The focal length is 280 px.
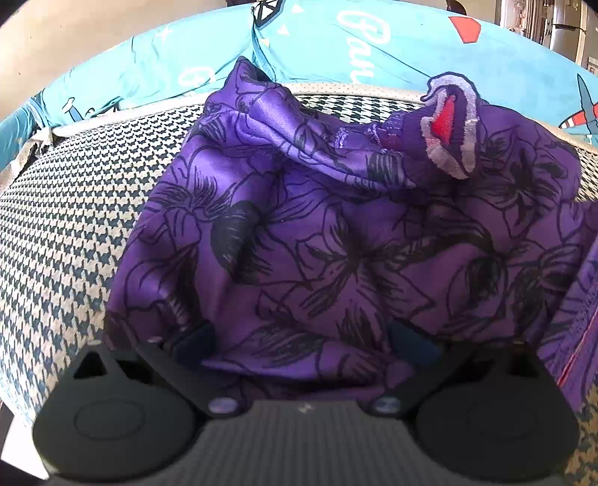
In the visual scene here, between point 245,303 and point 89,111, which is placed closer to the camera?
point 245,303

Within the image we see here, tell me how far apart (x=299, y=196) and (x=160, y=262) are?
111 mm

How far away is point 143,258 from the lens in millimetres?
151

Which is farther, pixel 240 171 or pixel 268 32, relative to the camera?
pixel 268 32

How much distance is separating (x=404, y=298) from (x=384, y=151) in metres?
0.091

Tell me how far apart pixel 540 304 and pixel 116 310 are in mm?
244

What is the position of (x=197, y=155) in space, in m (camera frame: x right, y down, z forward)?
(-0.087, -0.082, 0.201)

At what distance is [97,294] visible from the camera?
0.178m

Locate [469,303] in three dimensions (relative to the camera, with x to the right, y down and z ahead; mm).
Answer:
(94, 26, 138)

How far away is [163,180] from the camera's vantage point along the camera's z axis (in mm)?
204

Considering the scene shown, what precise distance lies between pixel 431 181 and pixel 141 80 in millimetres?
559

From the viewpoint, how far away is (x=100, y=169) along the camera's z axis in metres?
0.310

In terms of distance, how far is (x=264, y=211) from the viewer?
0.626 ft

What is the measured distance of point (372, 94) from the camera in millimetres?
355

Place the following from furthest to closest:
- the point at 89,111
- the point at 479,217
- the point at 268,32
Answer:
the point at 89,111 > the point at 268,32 > the point at 479,217

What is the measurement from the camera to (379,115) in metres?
0.311

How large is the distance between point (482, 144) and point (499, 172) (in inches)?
1.14

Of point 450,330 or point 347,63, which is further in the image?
point 347,63

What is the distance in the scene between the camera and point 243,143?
0.214 metres

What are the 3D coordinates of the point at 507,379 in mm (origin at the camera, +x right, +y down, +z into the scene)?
(56, 34, 57)

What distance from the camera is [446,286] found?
0.148 meters

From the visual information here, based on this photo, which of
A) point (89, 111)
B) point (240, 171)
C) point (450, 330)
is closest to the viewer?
point (450, 330)
